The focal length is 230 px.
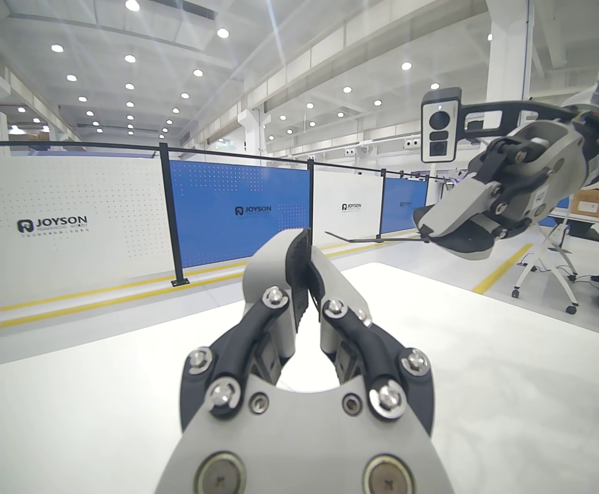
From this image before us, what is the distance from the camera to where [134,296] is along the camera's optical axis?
1749 millimetres

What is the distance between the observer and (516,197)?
0.14 m

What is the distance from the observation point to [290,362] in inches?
13.12

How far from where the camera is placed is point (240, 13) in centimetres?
346.8

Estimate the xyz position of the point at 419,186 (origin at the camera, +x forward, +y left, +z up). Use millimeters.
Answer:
(3795, -1954, 1037)

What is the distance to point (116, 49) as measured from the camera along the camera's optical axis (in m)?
3.72

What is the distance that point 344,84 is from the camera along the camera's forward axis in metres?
5.08

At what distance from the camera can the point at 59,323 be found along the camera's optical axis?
4.607 ft

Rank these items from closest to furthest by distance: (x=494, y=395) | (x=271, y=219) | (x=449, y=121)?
(x=449, y=121)
(x=494, y=395)
(x=271, y=219)

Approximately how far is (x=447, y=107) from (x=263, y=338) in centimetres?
25.0

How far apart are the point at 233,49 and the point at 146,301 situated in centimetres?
501.7

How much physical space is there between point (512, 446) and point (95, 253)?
2.27 metres

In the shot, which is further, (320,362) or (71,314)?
(71,314)

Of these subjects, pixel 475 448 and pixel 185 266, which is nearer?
pixel 475 448

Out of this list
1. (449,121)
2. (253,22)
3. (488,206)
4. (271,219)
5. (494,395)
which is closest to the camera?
(488,206)

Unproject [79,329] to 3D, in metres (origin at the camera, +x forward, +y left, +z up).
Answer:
(1.355, 1.461, -0.533)

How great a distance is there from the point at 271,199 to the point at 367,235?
1.63 m

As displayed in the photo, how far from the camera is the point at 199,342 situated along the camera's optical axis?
367 millimetres

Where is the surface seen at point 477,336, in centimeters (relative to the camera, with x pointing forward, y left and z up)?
(39.4, -31.4, -16.3)

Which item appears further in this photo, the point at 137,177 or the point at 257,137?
the point at 257,137

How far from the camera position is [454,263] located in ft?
8.30

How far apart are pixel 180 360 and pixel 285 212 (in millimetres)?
2187

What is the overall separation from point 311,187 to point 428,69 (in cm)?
413.9
